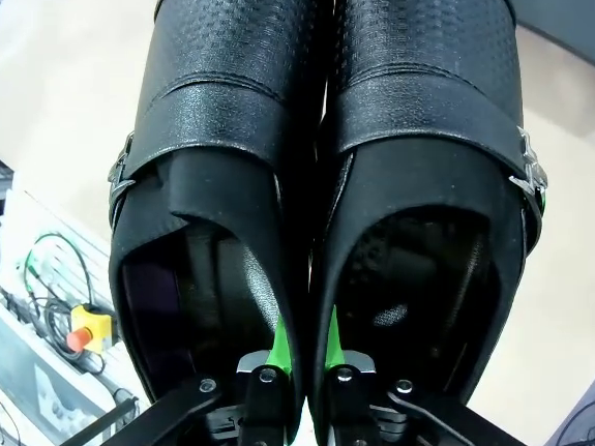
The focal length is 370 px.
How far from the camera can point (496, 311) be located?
0.103 meters

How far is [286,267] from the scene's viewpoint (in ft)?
0.353

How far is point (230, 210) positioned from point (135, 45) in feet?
1.435

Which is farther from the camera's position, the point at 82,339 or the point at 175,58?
the point at 82,339

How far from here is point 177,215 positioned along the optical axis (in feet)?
0.336

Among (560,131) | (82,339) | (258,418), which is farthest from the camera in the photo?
(82,339)

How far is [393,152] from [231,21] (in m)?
0.073

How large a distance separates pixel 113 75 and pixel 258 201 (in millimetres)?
450

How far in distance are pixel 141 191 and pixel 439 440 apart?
0.368 feet

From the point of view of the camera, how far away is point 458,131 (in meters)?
0.096

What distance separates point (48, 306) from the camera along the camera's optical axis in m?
0.689

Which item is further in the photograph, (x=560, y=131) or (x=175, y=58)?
(x=560, y=131)

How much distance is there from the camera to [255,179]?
10.6 centimetres

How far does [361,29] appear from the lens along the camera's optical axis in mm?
119

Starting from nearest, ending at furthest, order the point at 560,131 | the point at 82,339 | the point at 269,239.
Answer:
the point at 269,239
the point at 560,131
the point at 82,339

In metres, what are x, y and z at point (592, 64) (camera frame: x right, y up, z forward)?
(0.281, 0.153, 0.253)

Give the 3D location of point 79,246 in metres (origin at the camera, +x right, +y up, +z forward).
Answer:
(-0.447, -0.046, 0.676)

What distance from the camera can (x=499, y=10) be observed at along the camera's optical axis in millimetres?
113

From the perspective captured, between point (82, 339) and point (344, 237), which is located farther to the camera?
point (82, 339)

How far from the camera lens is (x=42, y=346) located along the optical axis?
2.322 ft

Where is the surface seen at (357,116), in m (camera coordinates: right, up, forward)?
(0.018, 0.032, 0.108)

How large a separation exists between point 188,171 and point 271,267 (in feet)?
0.117

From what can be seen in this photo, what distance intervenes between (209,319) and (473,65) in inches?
5.24
